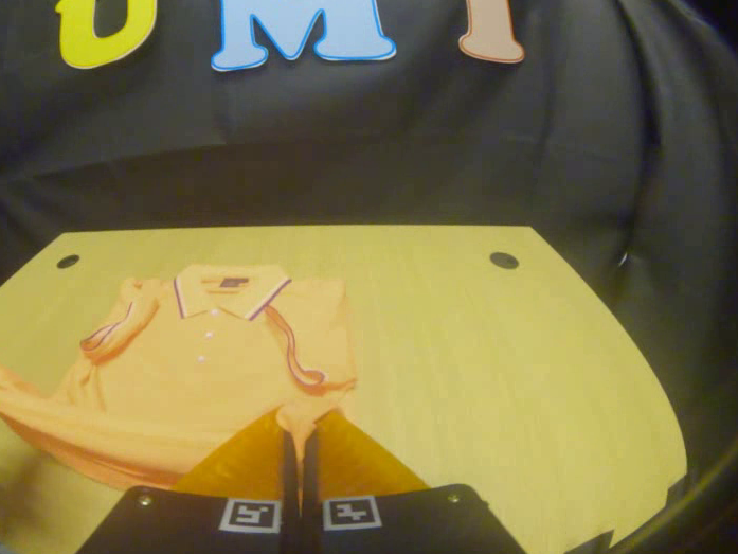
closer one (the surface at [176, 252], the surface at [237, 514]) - the surface at [237, 514]
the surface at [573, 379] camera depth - 0.360 metres
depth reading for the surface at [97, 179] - 0.550 metres
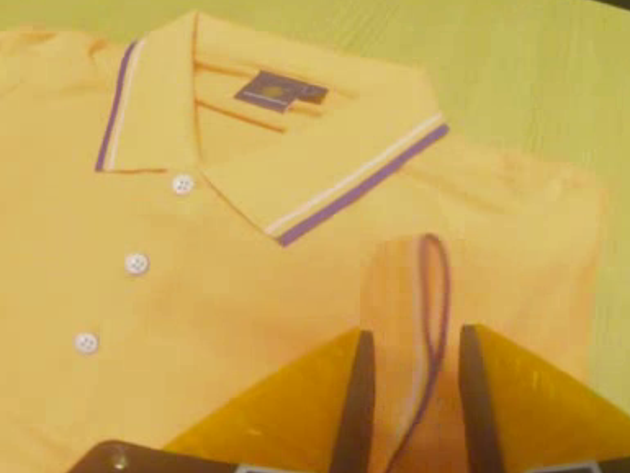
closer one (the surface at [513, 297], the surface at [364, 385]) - the surface at [364, 385]
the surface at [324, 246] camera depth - 0.214 metres
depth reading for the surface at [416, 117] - 0.254 metres
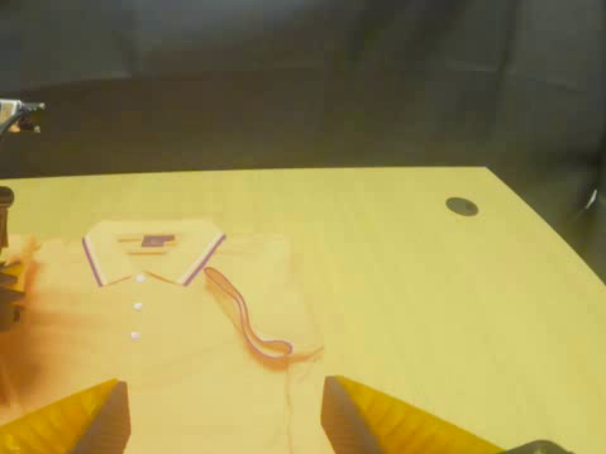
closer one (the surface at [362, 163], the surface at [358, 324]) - the surface at [358, 324]
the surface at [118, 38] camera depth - 0.521 metres
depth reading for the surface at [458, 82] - 0.658 metres
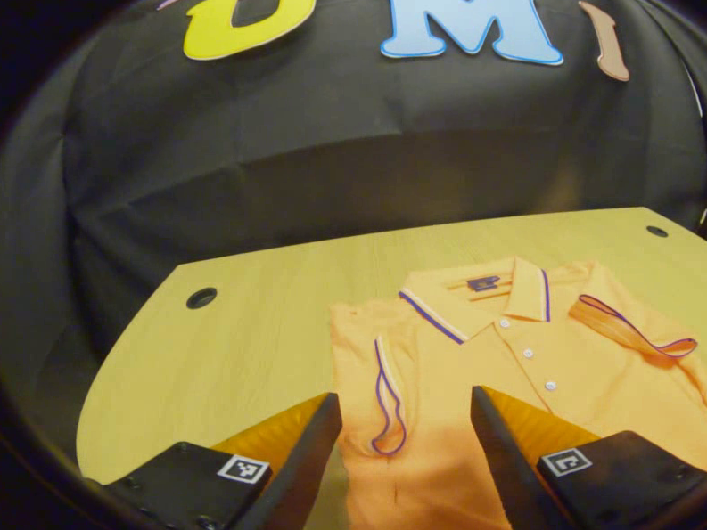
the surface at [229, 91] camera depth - 0.420 metres
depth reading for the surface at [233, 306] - 0.378 metres
